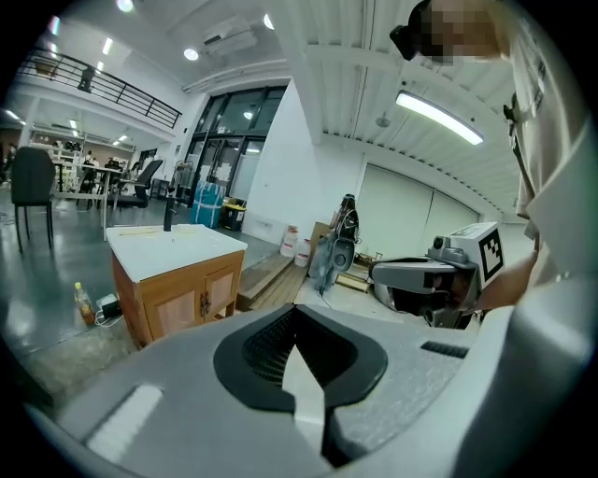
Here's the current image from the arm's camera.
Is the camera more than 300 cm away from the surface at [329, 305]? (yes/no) no
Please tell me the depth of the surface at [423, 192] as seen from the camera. The depth of the surface at [423, 192] is 249 cm.
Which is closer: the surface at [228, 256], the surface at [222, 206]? In this photo, of the surface at [228, 256] and the surface at [222, 206], the one closer to the camera is the surface at [228, 256].
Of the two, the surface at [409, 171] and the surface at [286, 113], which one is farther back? Between the surface at [409, 171] and the surface at [286, 113], the object deeper in the scene is the surface at [286, 113].
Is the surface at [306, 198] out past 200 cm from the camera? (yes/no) yes
